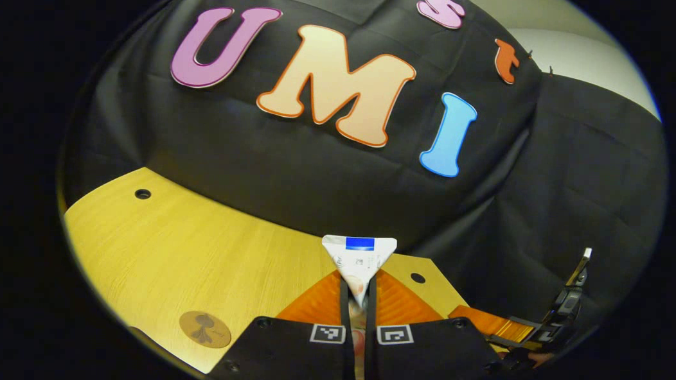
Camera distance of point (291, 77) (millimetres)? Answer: about 410 millimetres
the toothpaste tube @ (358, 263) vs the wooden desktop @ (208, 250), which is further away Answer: the wooden desktop
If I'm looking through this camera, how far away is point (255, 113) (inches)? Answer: about 17.0 inches
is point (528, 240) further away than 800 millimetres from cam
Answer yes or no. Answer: no
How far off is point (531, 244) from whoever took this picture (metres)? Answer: about 0.402 metres
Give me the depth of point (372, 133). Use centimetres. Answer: about 47.7 centimetres
